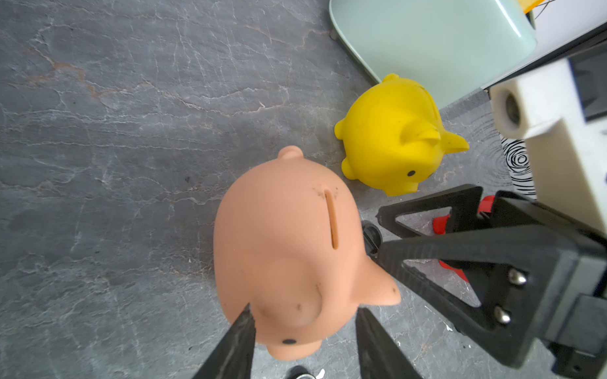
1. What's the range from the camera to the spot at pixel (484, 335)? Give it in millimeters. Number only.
113
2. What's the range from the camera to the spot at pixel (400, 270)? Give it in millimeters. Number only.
132
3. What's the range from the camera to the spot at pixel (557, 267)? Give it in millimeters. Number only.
92
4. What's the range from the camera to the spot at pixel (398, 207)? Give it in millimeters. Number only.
189
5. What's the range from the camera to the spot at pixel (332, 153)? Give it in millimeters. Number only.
277
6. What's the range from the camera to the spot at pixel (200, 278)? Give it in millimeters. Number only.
173
